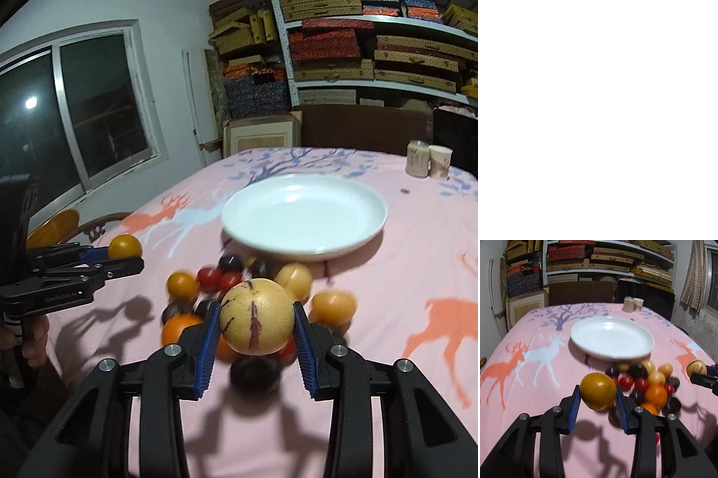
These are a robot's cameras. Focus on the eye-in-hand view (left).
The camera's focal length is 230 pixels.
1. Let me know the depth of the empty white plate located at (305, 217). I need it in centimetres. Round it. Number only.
35
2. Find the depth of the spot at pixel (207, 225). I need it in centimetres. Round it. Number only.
41
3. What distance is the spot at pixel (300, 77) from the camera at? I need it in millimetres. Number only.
1183
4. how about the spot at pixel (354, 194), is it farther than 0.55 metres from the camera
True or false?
false
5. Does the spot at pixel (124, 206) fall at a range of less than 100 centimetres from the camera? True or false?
false
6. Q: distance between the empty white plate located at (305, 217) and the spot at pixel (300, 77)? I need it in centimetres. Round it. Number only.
137
